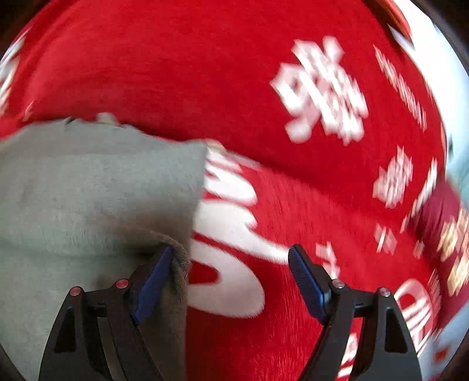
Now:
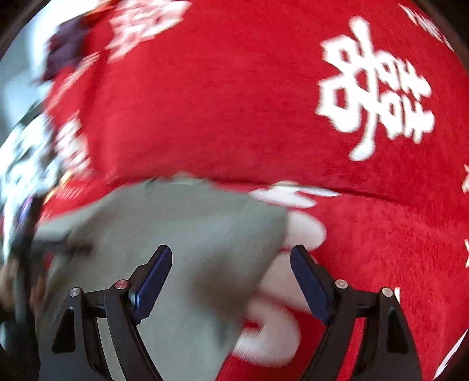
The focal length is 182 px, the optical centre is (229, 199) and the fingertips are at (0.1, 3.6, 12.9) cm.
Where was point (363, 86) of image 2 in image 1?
[316, 83]
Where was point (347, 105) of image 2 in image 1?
[299, 92]
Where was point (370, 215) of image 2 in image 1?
[294, 192]
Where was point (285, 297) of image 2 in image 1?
[231, 245]
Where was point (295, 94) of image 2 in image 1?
[261, 66]
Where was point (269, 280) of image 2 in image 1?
[212, 228]
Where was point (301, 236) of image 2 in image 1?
[235, 192]
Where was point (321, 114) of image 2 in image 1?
[276, 91]
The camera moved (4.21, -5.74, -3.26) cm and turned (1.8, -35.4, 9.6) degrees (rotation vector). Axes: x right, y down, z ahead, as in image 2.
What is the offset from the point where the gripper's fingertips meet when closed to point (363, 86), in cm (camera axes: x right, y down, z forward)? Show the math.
In image 1: (316, 83)
Lens distortion: too large to triangulate
Depth by eye ≈ 13.5 cm
Right of the camera ≈ 15.6 cm
Down from the camera ≈ -13.2 cm
Offset = (right, down, depth) − fingertips = (15.6, -13.2, 13.5) − (0.1, 3.6, 12.9) = (15.5, -16.8, 0.6) cm
Between the fingers? no
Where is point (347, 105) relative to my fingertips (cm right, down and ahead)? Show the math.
In image 1: (299, 92)
Lens distortion: too large to triangulate
Depth by eye ≈ 15.7 cm
Right of the camera ≈ 13.8 cm
Down from the camera ≈ -11.0 cm
Offset = (right, down, depth) − fingertips = (13.8, -11.0, 15.7) − (0.1, 3.6, 12.9) = (13.7, -14.6, 2.8) cm
Between the fingers? no
